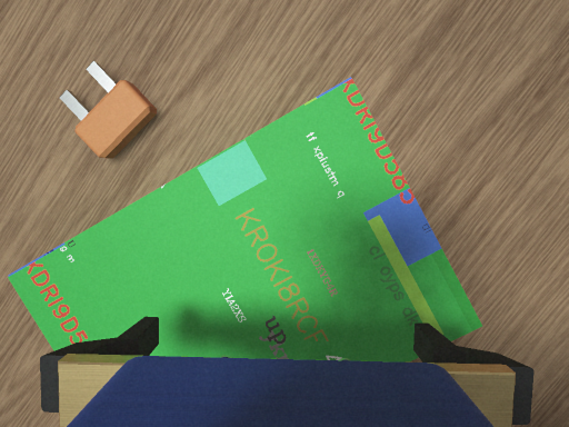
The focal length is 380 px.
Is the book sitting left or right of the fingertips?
left
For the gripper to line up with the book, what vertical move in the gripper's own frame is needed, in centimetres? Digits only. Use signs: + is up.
2.8
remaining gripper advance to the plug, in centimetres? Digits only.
5.4
